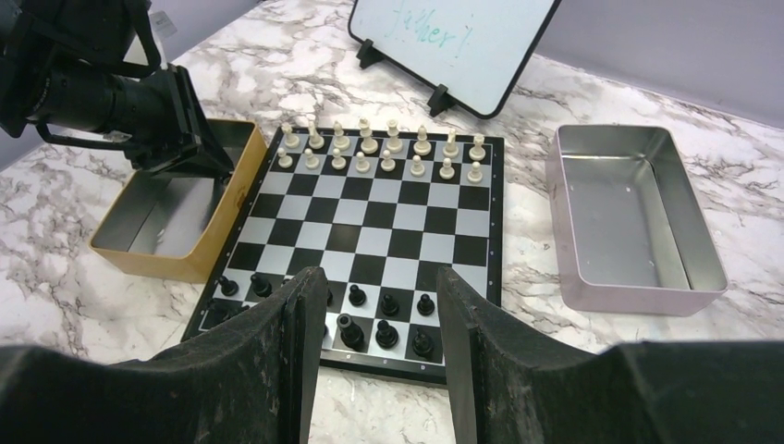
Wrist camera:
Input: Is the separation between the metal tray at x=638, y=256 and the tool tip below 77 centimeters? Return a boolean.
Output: true
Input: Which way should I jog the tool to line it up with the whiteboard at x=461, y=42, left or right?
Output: right
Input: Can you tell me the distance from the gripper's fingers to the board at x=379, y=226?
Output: 0.262 meters
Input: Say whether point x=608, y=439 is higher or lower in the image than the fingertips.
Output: lower
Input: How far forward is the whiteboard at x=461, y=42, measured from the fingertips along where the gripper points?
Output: 0.397 meters
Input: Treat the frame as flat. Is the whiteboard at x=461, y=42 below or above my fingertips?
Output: above
